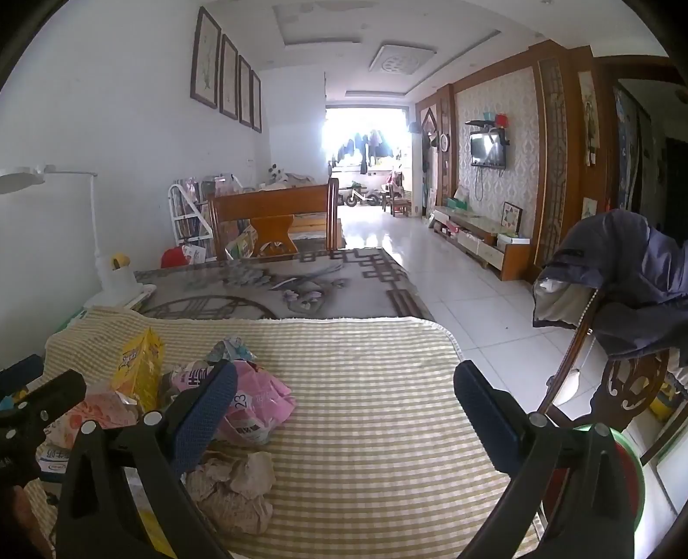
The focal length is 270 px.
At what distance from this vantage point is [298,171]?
3472 mm

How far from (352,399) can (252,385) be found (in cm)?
12.1

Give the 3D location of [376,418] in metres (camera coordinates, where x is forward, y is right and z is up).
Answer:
(0.255, 0.035, -0.147)

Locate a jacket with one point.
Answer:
[627,279]

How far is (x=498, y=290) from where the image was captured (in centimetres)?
210.4

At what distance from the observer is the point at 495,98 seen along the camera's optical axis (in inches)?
88.27

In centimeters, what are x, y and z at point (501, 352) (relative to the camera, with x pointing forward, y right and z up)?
(137.7, 95.5, -43.3)

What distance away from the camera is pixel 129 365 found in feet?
0.733

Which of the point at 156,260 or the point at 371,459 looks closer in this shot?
the point at 371,459

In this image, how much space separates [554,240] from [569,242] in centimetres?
195.9

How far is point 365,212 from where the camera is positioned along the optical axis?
5.064m

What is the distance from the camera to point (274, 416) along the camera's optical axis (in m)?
0.219

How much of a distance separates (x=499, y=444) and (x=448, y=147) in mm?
4440

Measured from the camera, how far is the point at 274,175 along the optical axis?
3.359 m

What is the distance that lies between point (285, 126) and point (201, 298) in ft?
10.902

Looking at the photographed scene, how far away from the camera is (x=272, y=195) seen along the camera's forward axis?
763mm

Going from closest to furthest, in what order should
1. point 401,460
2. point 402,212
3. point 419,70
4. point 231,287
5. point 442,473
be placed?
point 442,473 → point 401,460 → point 231,287 → point 419,70 → point 402,212

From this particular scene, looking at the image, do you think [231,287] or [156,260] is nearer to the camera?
[231,287]
